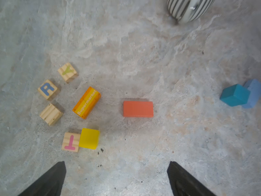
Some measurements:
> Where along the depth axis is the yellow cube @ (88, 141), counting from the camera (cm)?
approximately 17.8 cm
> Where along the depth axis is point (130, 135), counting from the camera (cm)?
approximately 22.2 cm
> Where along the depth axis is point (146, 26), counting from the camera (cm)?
approximately 29.9 cm
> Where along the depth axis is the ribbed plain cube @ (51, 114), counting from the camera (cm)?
approximately 19.2 cm
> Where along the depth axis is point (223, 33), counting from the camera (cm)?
approximately 33.2 cm
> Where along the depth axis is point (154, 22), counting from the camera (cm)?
approximately 30.7 cm
